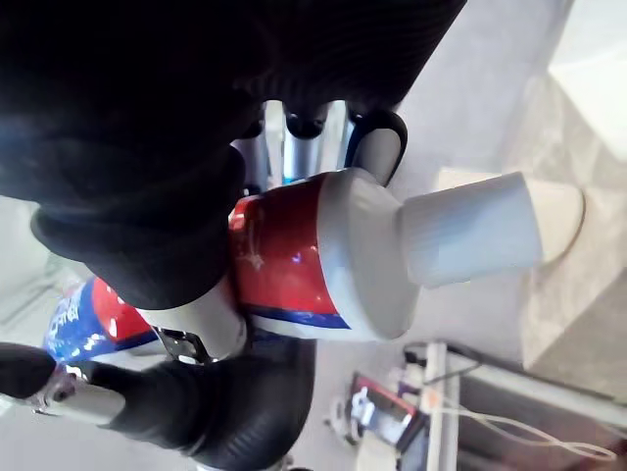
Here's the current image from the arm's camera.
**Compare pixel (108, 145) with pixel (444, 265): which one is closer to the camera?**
pixel (108, 145)

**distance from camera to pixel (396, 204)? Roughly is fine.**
9 centimetres

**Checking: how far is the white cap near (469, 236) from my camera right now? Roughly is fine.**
8 centimetres

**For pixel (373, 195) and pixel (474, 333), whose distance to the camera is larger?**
pixel (474, 333)

